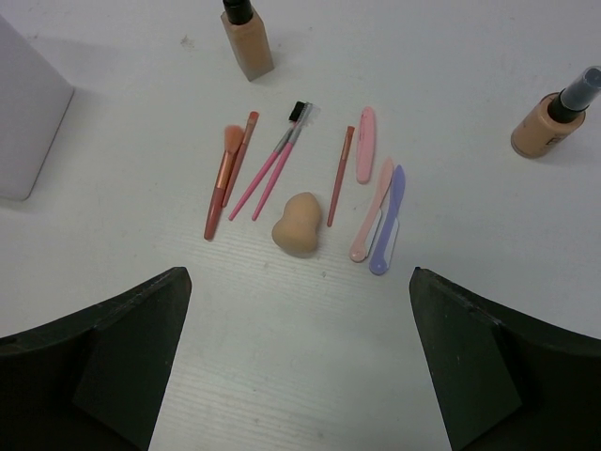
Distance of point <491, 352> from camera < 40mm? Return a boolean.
False
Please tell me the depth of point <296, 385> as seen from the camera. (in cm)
30.9cm.
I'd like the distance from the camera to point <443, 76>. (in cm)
36.9cm.
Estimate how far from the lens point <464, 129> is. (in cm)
35.2cm.
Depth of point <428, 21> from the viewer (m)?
0.387m.
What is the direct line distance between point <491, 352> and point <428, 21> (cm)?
40.1cm.
